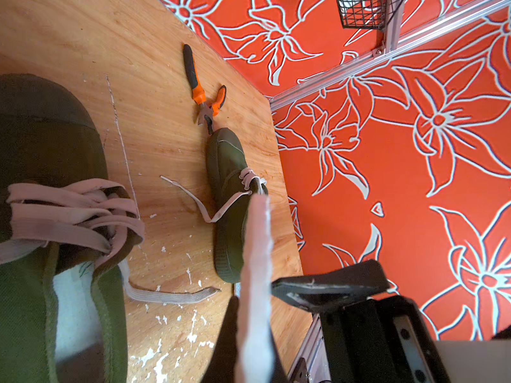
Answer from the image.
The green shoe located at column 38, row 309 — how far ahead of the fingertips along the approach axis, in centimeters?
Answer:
2.7 centimeters
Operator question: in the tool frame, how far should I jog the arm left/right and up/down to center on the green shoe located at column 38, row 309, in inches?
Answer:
left: 5.2 inches and down: 1.6 inches
